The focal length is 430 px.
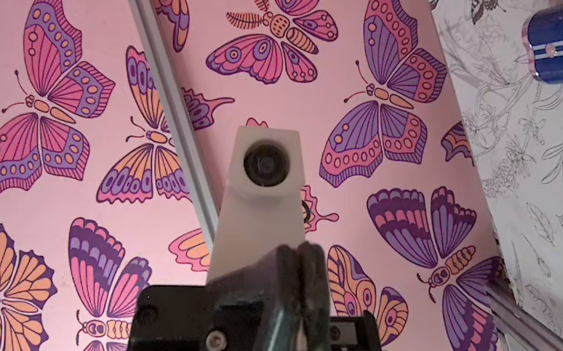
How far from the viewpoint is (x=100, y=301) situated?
712 millimetres

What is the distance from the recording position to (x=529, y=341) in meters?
0.607

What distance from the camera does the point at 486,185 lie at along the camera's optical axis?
57.7cm

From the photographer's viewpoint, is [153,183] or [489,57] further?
[153,183]

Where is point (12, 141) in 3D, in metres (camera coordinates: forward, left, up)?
(0.678, 0.412, 0.052)

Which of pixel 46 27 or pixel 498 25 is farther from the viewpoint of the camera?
pixel 46 27

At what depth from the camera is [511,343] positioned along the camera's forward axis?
664 mm

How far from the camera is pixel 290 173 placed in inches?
8.09

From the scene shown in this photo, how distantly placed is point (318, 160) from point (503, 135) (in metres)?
0.277

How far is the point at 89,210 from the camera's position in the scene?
0.692 m

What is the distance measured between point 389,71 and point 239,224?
0.529 meters

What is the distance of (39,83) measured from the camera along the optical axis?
66.5 cm

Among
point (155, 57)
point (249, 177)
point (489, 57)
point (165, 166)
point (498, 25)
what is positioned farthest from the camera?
point (165, 166)

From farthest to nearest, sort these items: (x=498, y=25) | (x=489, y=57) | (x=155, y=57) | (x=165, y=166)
(x=165, y=166) → (x=155, y=57) → (x=489, y=57) → (x=498, y=25)

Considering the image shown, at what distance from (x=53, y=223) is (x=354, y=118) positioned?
0.494 metres

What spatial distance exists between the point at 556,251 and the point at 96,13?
2.240 ft

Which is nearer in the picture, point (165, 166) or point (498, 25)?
point (498, 25)

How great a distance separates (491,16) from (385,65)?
0.775 feet

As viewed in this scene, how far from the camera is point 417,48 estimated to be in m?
0.658

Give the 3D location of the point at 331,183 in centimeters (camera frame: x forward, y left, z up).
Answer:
(68.4, -8.1, -1.0)

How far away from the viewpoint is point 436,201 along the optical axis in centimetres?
68.8

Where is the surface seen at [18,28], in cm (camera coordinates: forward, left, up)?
(65.4, 39.7, 20.9)

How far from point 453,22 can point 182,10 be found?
0.395 meters
